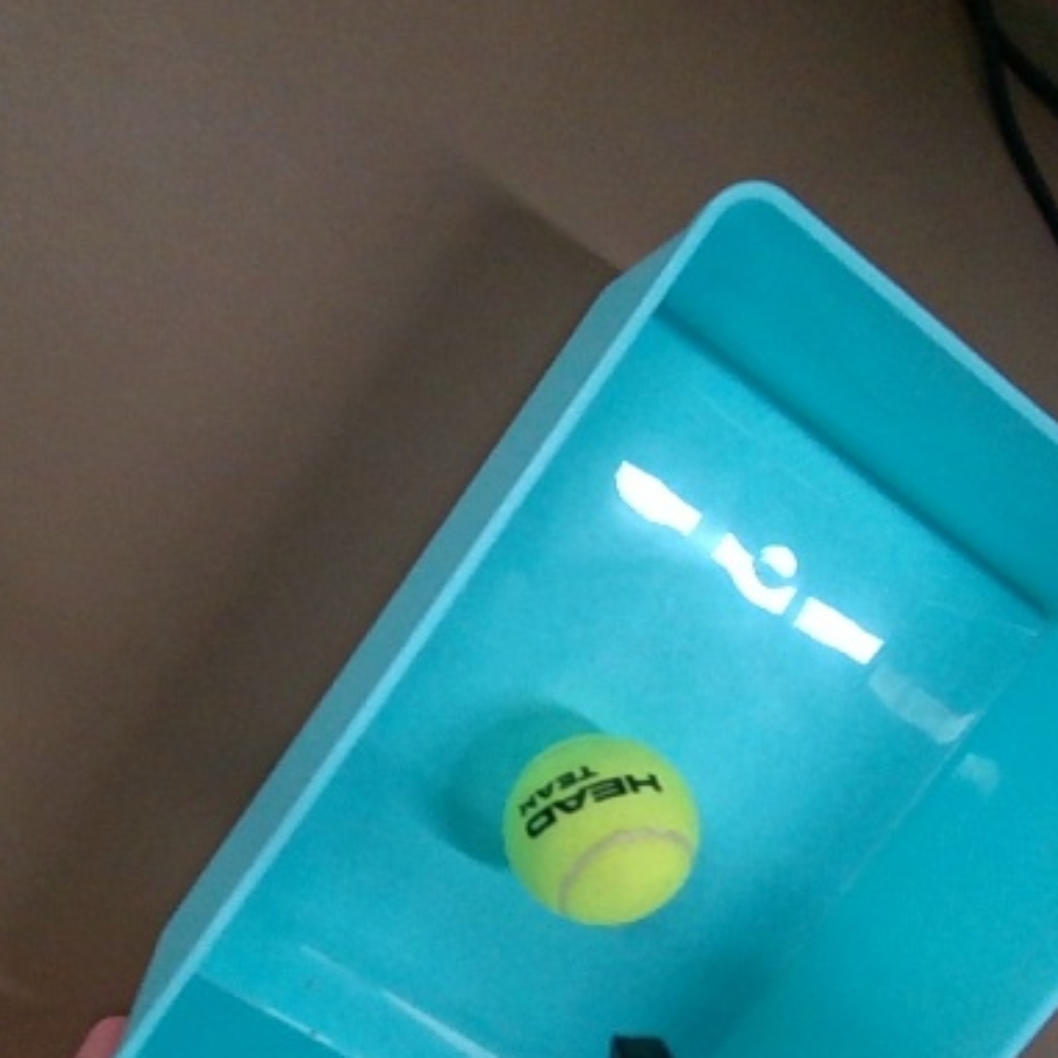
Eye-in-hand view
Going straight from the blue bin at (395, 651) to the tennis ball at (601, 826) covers 0.100 meters.
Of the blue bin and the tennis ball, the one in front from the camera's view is the blue bin.
